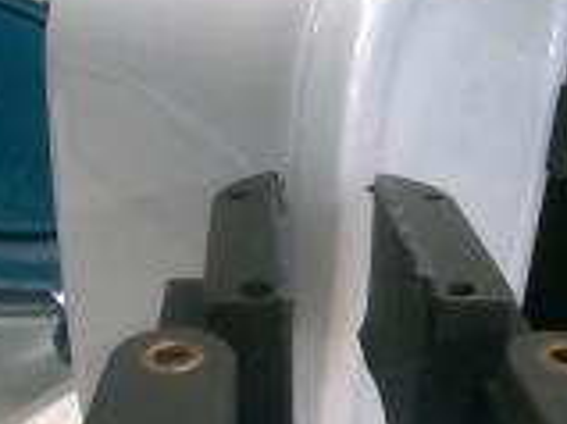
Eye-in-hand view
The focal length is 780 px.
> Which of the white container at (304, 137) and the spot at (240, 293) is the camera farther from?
That's the white container at (304, 137).
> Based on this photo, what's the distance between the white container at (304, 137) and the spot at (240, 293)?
About 1.7 in, straight-line.
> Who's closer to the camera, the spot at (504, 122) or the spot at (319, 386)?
The spot at (319, 386) is closer to the camera.
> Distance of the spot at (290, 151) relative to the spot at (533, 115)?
I get 4.2 in.
